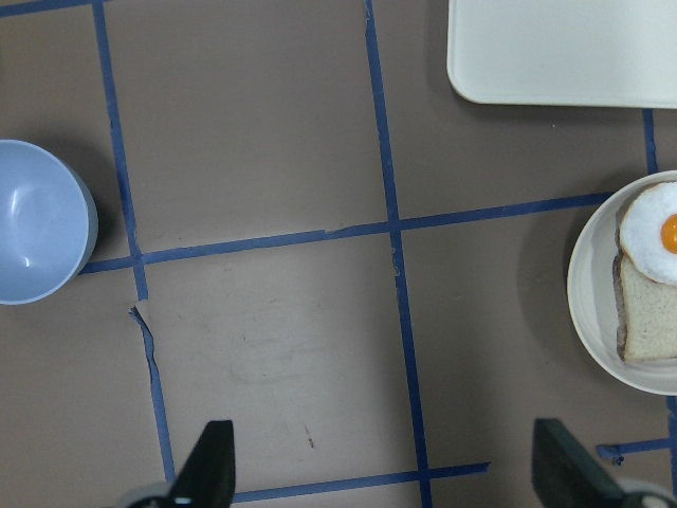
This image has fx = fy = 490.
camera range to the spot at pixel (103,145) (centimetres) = 45
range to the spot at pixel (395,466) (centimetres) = 47
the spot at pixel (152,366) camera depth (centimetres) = 46
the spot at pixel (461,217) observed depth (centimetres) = 45
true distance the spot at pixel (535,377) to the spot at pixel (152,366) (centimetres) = 36
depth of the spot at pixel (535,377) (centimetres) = 46
